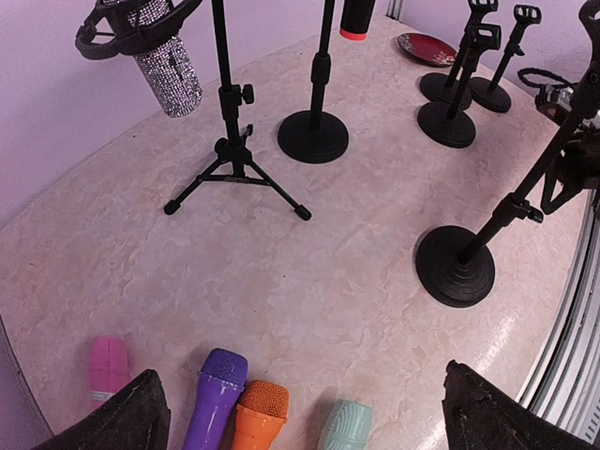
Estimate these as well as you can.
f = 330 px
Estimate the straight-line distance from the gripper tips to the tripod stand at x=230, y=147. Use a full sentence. The tripod stand at x=230, y=147 sits 0.335 m from the gripper's fingertips.
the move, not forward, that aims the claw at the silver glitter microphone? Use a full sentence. Depth aside, aligning with the silver glitter microphone needs a move of 0.099 m left and 0.100 m up.
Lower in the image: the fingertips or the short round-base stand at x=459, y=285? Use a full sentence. The fingertips are lower in the image.
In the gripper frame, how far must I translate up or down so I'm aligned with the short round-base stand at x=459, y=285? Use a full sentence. For the arm to point straight at the short round-base stand at x=459, y=285, its up/down shift in the end effector's frame is 0.140 m down.
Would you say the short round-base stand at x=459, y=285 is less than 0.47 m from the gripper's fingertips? yes
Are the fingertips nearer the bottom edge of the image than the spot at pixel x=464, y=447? No.
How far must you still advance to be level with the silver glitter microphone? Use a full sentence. Moving straight along its axis, the tool tip reaches the level of the silver glitter microphone after 0.178 m.
